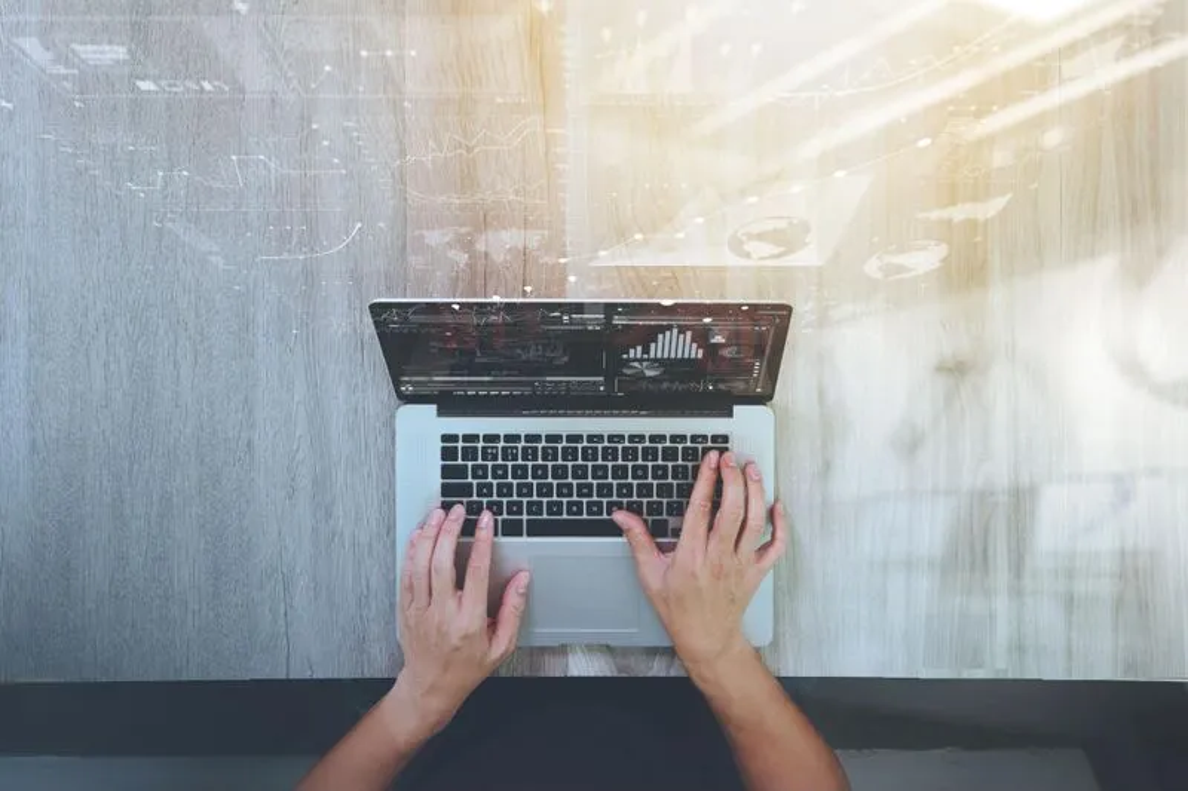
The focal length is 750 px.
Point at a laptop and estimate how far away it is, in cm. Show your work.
Location: (575, 437)
Edge pixels: (397, 434), (774, 442)
Apparent size = √((774 - 397)² + (442 - 434)²) = 377 px
Physical size ≈ 35.7 cm
Depth = focal length · physical size / apparent size = 750 · 35.7 / 377 = 71.0 cm
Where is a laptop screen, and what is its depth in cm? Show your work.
Location: (579, 348)
Edge pixels: (380, 345), (781, 348)
Apparent size = √((781 - 380)² + (348 - 345)²) = 401 px
Physical size ≈ 37.1 cm
Depth = focal length · physical size / apparent size = 750 · 37.1 / 401 = 69.4 cm
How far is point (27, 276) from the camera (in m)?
0.736
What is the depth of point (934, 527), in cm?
73.0
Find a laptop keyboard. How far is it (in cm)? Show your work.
Location: (572, 480)
Edge pixels: (441, 483), (717, 491)
Apparent size = √((717 - 441)² + (491 - 483)²) = 276 px
Physical size ≈ 26.3 cm
Depth = focal length · physical size / apparent size = 750 · 26.3 / 276 = 71.5 cm
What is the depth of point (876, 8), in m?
0.724
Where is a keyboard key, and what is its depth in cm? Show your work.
Location: (573, 529)
Edge pixels: (526, 526), (621, 530)
Apparent size = √((621 - 526)² + (530 - 526)²) = 95 px
Physical size ≈ 9.0 cm
Depth = focal length · physical size / apparent size = 750 · 9.0 / 95 = 71.1 cm
